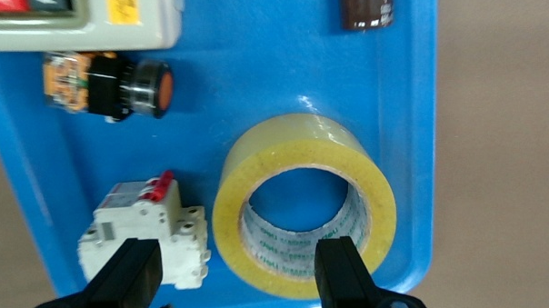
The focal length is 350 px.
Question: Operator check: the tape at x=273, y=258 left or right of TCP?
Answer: right

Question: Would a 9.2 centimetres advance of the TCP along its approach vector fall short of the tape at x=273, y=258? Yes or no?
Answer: No

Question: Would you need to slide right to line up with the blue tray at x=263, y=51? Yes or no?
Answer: Yes

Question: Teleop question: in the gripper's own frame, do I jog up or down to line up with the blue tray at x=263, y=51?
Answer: up

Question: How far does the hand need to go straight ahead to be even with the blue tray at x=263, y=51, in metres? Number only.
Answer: 0.065

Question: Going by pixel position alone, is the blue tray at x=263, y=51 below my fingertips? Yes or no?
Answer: No

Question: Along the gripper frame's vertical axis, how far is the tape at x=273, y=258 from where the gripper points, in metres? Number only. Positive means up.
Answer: -0.031

